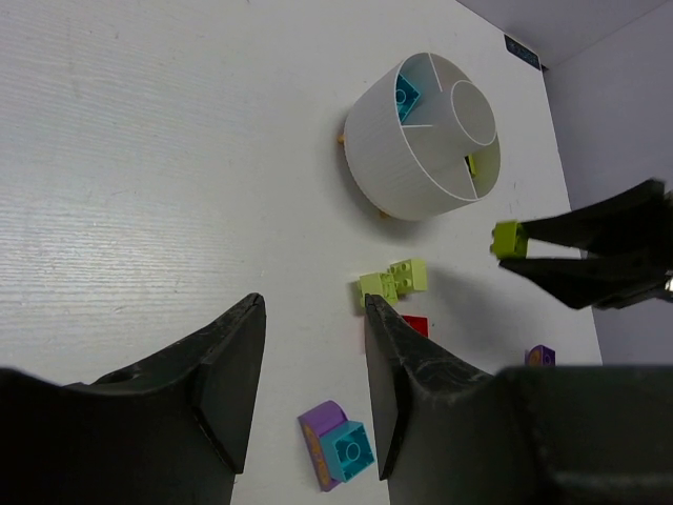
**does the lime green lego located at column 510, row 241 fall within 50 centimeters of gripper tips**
yes

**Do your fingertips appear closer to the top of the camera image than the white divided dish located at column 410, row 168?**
no

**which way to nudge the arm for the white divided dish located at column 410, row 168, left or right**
right

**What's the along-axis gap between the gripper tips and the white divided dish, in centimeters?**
~19.6 centimeters

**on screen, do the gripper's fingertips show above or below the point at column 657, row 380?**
above

